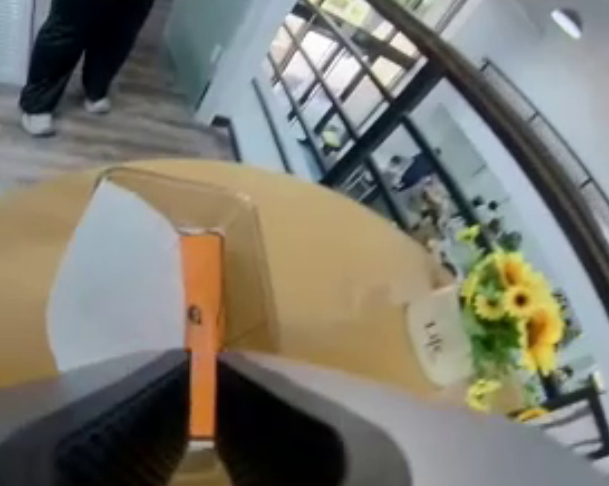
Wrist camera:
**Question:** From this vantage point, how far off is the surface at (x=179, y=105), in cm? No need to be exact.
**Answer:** 156 cm

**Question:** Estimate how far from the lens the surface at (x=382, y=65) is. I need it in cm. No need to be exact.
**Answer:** 519 cm

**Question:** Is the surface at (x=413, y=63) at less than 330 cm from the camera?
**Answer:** no

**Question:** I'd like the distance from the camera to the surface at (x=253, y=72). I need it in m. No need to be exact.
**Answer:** 1.41 m

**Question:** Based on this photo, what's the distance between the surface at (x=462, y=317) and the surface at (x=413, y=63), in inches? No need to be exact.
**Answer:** 243 in

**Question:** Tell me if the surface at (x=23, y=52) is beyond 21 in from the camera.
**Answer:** yes

